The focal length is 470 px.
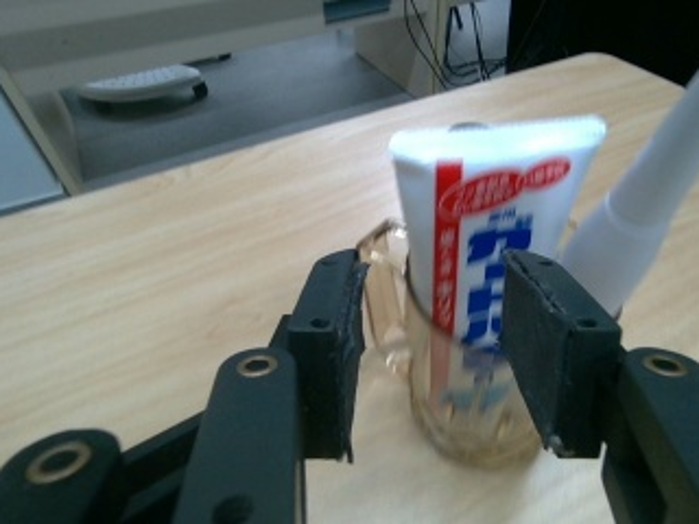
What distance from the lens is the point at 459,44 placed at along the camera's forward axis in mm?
1769

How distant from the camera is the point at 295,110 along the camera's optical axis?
5.214ft

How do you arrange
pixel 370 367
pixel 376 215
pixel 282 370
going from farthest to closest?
1. pixel 376 215
2. pixel 370 367
3. pixel 282 370

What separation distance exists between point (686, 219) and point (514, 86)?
23.0cm

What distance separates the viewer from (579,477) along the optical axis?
209mm

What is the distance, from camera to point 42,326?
29.4 cm

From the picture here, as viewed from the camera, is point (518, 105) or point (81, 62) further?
point (81, 62)

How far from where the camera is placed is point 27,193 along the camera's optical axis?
1.244 meters

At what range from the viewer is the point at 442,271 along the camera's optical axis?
0.494ft

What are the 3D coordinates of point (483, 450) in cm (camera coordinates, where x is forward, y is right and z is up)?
(20.8, 6.0, -8.5)

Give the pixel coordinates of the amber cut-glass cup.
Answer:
(464, 402)

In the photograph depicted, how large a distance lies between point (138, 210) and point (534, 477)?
320 millimetres

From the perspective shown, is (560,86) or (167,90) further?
(167,90)

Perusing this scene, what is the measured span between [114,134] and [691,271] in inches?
64.21

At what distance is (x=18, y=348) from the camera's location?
0.931ft

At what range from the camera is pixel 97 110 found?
166.1cm

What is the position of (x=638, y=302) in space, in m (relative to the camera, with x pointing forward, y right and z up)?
(0.275, 0.176, -0.025)

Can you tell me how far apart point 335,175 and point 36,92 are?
1072 millimetres
